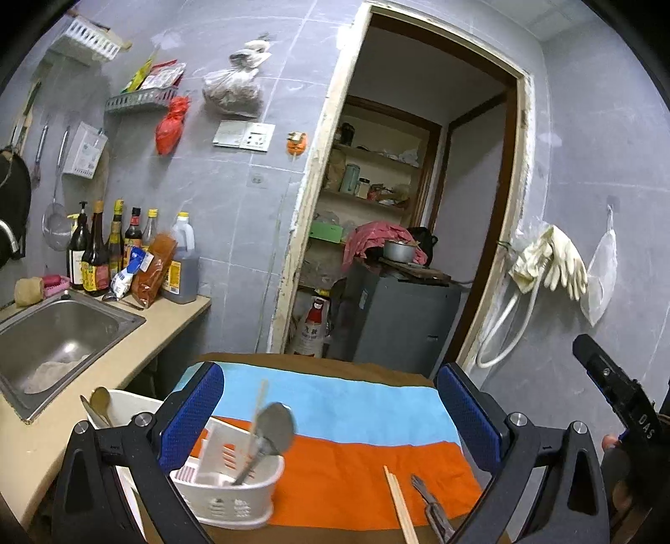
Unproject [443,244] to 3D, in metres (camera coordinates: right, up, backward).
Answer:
(0.748, 0.316, -1.588)

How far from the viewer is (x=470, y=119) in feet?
4.17

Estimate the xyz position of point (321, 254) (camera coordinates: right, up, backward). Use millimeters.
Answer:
(-77, 295, -2049)

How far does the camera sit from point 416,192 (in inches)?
74.02

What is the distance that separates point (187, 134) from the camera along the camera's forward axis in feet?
1.95

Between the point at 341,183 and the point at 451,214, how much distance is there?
0.87 meters

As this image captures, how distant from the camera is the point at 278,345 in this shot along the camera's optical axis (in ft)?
2.68

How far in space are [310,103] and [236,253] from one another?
49.5 centimetres

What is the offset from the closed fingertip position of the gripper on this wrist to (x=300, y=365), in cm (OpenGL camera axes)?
(-6.2, -11.4, -37.4)

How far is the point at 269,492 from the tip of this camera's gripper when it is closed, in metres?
0.15

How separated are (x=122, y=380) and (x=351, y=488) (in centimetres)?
40.2

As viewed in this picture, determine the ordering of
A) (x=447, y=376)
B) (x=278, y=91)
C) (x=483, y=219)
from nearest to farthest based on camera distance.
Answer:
(x=447, y=376)
(x=278, y=91)
(x=483, y=219)

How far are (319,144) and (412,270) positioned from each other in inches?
32.16

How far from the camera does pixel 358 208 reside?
200.0cm

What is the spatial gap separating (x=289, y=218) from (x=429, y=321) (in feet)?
2.90

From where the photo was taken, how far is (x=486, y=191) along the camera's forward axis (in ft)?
3.71

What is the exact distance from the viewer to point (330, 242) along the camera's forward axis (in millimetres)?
2018

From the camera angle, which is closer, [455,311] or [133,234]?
[133,234]

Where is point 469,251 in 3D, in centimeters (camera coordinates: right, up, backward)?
(75.6, 21.8, -125.3)

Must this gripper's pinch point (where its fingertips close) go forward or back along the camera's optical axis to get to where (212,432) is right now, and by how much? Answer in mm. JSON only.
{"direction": "forward", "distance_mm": 62}

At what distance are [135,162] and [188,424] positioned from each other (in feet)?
3.05

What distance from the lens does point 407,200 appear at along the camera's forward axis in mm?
1962

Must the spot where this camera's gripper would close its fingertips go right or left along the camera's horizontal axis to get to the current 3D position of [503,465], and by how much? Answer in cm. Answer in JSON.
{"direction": "right", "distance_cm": 4.9}

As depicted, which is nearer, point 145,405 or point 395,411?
point 145,405

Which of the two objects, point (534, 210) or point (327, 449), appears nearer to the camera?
point (327, 449)

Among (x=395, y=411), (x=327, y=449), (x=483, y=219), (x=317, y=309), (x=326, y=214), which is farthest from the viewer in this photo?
(x=326, y=214)

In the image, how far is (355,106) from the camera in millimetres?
1641
